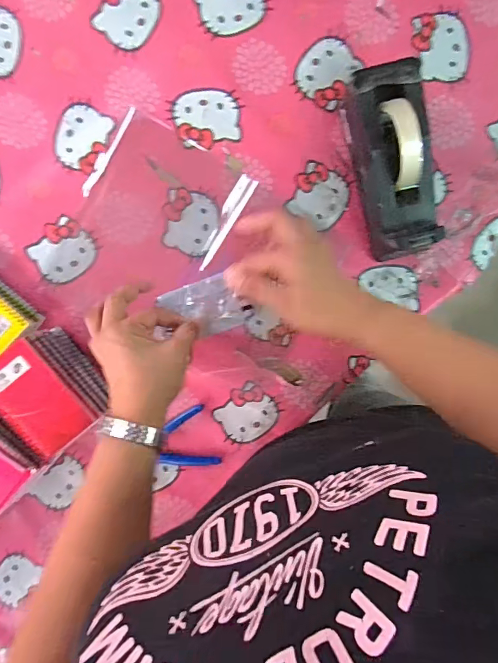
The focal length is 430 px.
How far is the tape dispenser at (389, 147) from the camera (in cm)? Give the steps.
Edge pixels: (378, 64), (406, 256)
Real span ≈ 22.2 cm
Span in pixels = sqrt((406 - 378)^2 + (256 - 64)^2) = 194 px
Depth = focal length * real span / span in pixels = 430 * 22.2 / 194 = 49.2 cm
